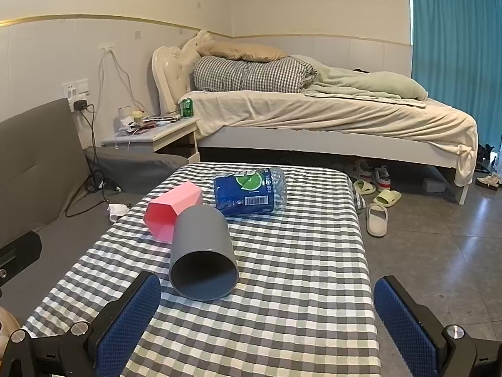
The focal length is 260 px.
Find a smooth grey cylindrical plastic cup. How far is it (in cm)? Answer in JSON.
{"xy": [202, 262], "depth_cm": 30.0}
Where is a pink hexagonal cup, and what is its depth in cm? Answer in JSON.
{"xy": [163, 209], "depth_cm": 33.1}
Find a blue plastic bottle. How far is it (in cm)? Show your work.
Pixel: (251, 192)
Edges: (215, 197), (286, 187)
Apparent size = √((286 − 215)² + (197 − 187)²) = 72 px
Physical size ≈ 11.2 cm
Depth = focal length × physical size / apparent size = 260 × 11.2 / 72 = 40.4 cm
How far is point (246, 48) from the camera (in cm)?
170.7
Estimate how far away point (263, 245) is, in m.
0.348
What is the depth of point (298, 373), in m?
0.184
